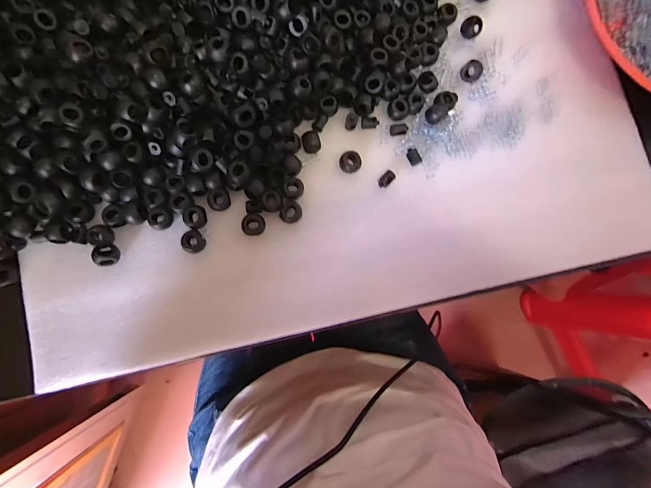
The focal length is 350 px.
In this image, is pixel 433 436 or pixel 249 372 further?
pixel 249 372

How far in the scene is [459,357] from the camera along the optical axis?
1141 mm

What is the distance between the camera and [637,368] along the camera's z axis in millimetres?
1079

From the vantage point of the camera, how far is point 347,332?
0.460m

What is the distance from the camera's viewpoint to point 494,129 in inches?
11.67

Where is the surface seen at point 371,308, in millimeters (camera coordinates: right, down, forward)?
(36, 50, 273)

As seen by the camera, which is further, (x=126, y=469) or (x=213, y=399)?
(x=126, y=469)

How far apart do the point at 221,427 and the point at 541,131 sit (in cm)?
42.9

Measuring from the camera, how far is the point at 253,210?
26.5 centimetres

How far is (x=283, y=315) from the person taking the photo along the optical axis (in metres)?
0.266

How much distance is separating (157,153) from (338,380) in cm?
29.8

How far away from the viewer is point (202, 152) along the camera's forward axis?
0.806 ft

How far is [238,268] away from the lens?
0.879 ft

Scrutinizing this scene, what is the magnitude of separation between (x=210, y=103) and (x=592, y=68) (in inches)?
12.61

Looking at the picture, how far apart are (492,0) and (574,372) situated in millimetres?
1006

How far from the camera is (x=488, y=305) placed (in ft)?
3.682

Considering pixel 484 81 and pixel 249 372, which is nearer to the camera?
pixel 484 81

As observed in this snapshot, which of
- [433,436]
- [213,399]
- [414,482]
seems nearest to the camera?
[414,482]

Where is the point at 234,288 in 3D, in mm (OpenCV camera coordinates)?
(-69, 34, 267)

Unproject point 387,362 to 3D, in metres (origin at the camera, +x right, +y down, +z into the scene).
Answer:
(0.072, 0.138, 0.408)

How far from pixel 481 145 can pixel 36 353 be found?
376 mm

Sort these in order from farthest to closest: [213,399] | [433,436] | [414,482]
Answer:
1. [213,399]
2. [433,436]
3. [414,482]

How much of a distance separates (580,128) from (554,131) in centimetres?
2.4
